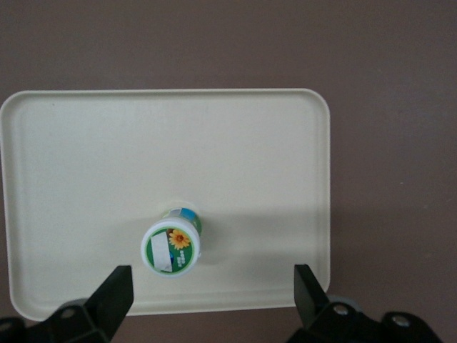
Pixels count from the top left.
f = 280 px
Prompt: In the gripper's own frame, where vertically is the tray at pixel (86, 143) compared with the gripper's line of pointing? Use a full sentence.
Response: Aligning the fingers with the tray, as seen in the wrist camera, takes a vertical move of 6.5 centimetres up.

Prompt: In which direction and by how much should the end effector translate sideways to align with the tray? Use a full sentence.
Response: Seen from the wrist camera, the tray is offset from the fingertips by 16.4 centimetres to the left.

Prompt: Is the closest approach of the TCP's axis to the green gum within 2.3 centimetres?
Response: no

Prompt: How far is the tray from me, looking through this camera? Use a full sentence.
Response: The tray appears at a camera distance of 32.4 centimetres.

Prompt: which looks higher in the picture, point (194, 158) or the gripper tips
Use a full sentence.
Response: In the picture, point (194, 158) appears higher than the gripper tips.

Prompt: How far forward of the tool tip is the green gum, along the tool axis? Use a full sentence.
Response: The forward offset of the green gum from the gripper's fingertips along the gripper's pointing direction is 9.9 centimetres.

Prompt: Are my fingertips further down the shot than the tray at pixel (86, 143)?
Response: Yes.

